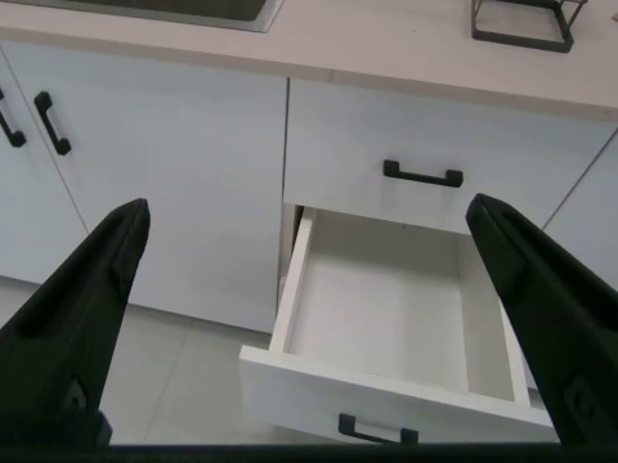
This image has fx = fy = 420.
### Quick one: the spot at (76, 301) or the open drawer at (388, 309), which is farther out from the camera?
The open drawer at (388, 309) is more distant.

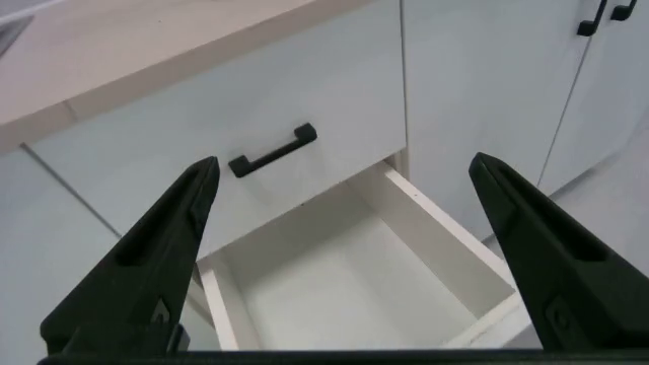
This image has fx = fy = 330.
### Quick one: the open drawer at (445, 228) or the spot at (328, 267), which is farther out from the camera?
The spot at (328, 267) is more distant.

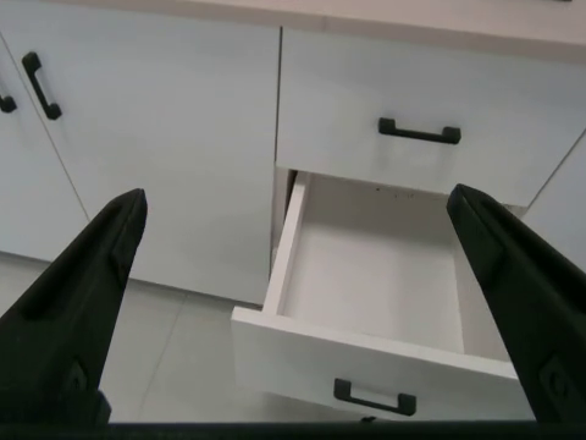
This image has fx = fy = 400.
### Quick one: the open drawer at (372, 264) or the spot at (269, 346), which is farther out from the camera?
The open drawer at (372, 264) is more distant.

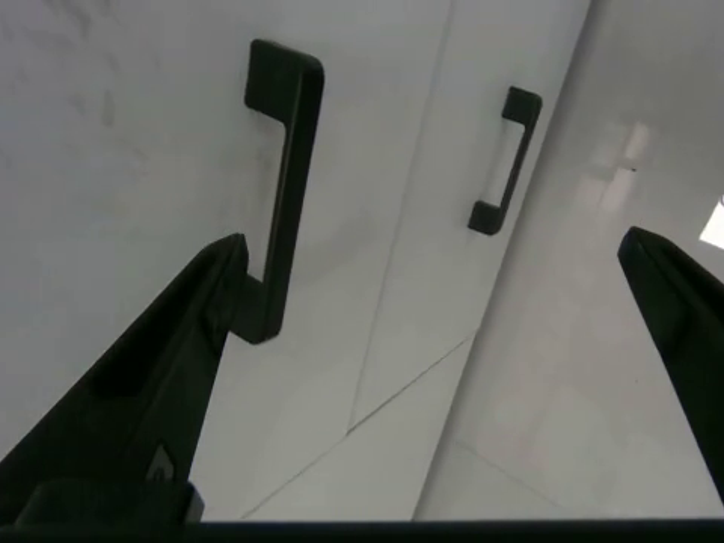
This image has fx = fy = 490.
### Quick one: the spot at (266, 228) or the spot at (545, 234), which is farther out from the camera?
The spot at (545, 234) is more distant.

